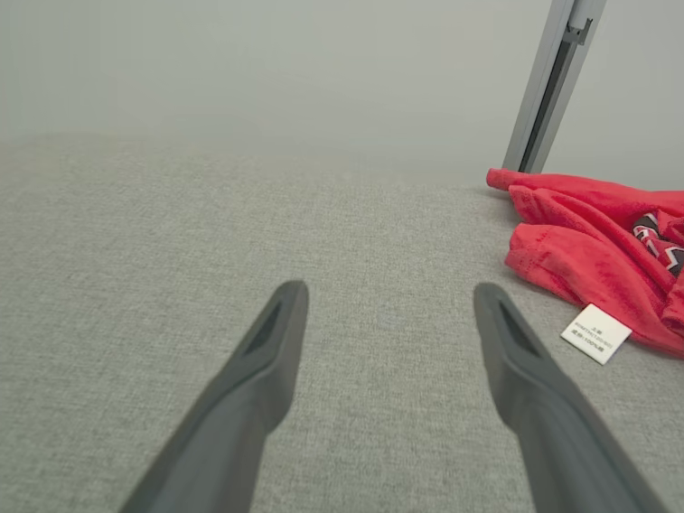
distance camera to point (364, 244): 293 mm
distance from camera to point (466, 377): 203 mm
depth of point (501, 460): 171 mm
distance camera to point (56, 276): 250 mm
